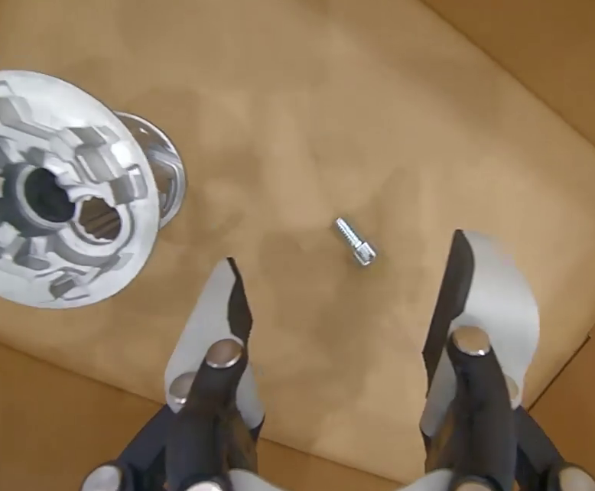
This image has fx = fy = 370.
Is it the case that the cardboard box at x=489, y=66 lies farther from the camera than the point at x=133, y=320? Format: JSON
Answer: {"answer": false}
